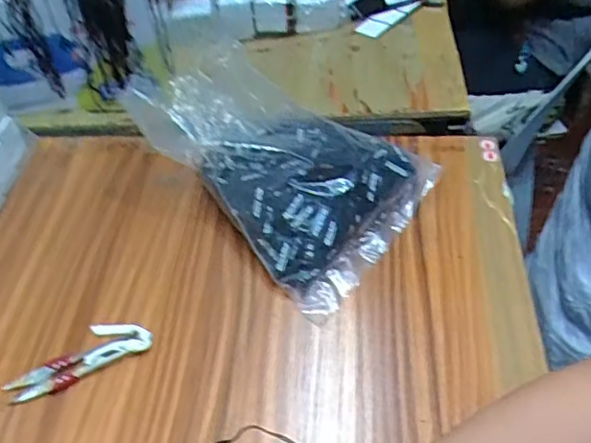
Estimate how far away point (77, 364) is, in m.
0.432
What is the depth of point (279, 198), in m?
0.510
